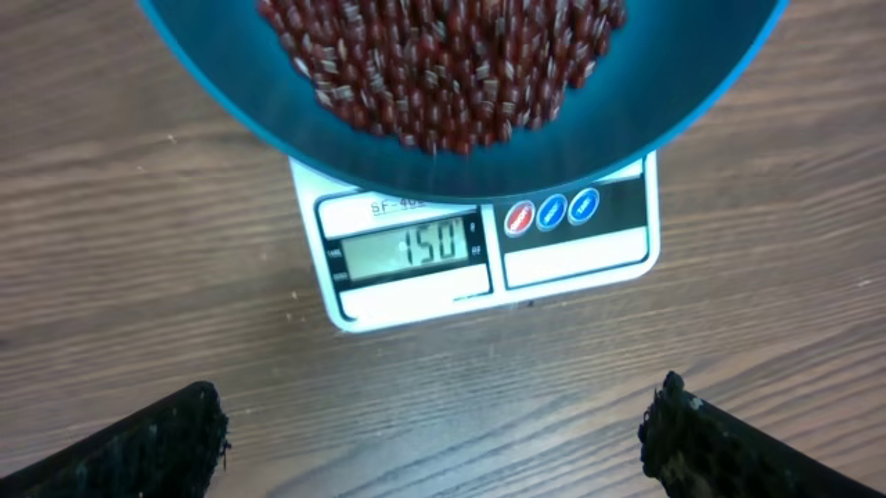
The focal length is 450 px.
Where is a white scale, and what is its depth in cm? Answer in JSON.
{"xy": [420, 260], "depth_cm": 19.6}
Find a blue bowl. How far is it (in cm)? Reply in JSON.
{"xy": [687, 42], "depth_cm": 12.9}
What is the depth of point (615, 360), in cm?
22.6
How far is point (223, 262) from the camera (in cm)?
20.7
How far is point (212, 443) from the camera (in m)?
0.093
